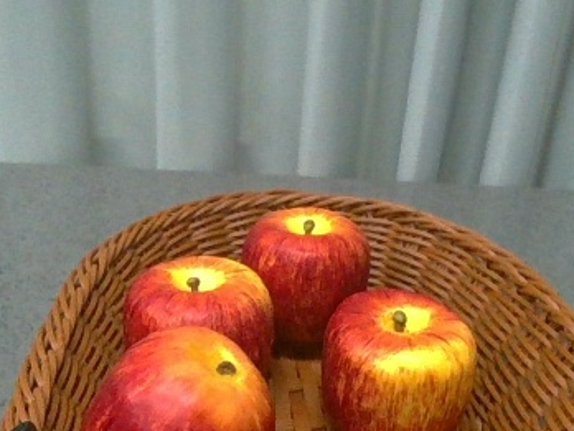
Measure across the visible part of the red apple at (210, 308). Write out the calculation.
Real span ≈ 6.8 cm
Edges: (128, 292), (272, 321)
Apparent span = √((272 - 128)² + (321 - 292)²) = 147 px
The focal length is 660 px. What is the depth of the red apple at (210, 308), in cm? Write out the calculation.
Distance = focal length × real span / apparent span = 660 × 6.8 / 147 = 30.5 cm
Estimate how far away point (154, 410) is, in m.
0.223
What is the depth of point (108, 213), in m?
0.557
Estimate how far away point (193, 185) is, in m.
0.626
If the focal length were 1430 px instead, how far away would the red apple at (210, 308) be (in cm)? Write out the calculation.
Distance = focal length × real span / apparent span = 1430 × 6.8 / 147 = 66.1 cm
